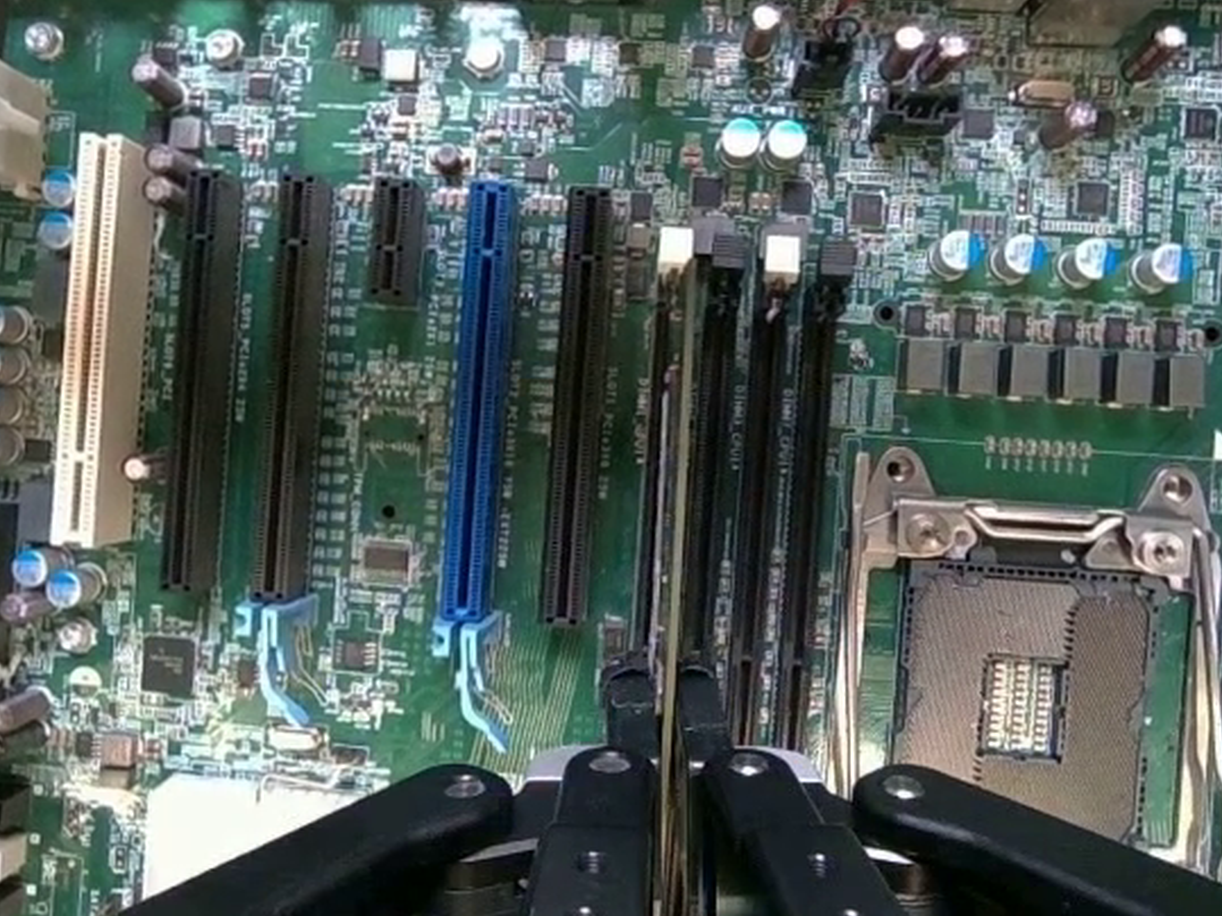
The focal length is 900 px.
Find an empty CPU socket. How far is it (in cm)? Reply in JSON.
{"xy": [1030, 683], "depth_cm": 18.1}
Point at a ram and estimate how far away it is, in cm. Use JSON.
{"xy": [667, 502], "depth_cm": 18.6}
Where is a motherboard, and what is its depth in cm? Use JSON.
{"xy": [386, 502], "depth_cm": 19.2}
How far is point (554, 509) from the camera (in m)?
0.18
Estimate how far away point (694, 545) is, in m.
0.18
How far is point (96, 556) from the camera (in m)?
0.20
